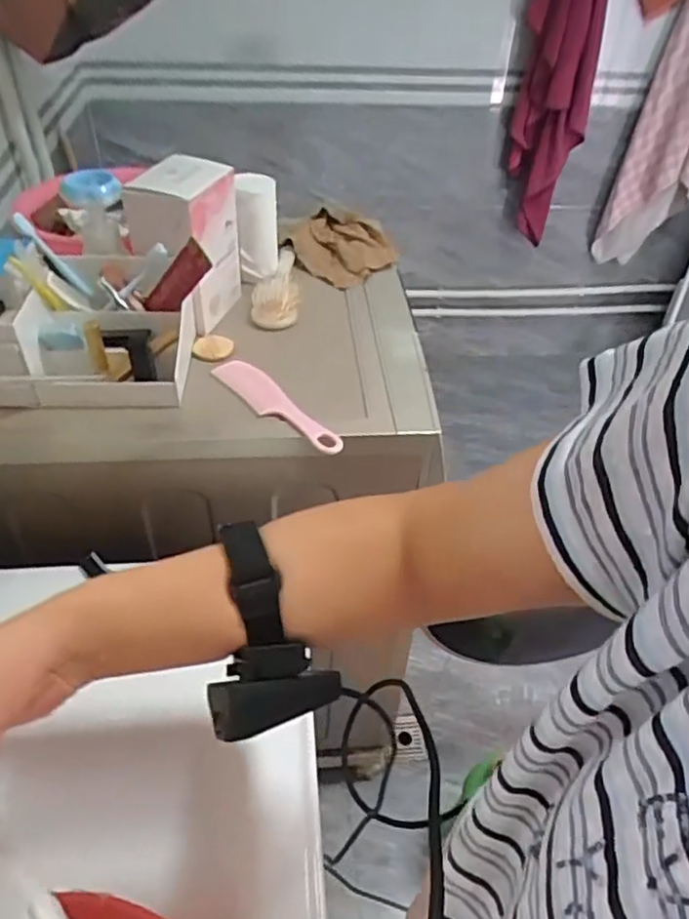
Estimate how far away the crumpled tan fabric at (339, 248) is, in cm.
98.1
